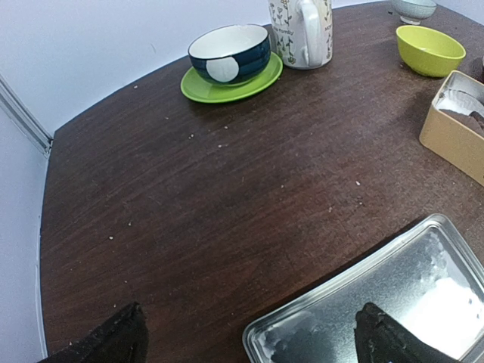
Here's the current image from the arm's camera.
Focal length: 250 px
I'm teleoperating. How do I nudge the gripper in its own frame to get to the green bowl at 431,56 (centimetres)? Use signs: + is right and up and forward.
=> +24.0, +14.6, +23.7
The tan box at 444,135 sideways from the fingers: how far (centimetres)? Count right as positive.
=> +19.1
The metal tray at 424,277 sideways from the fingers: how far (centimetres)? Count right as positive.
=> +13.7
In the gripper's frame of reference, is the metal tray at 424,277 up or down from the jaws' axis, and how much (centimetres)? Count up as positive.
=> -4.3
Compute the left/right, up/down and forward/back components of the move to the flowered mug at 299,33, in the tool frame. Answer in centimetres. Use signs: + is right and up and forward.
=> +6.3, +15.3, +28.1
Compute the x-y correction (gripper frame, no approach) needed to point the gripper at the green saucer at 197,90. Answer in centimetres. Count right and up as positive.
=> -7.6, +7.5
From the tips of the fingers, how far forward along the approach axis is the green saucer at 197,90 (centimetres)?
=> 29.8
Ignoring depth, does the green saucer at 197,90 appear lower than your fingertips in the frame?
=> no
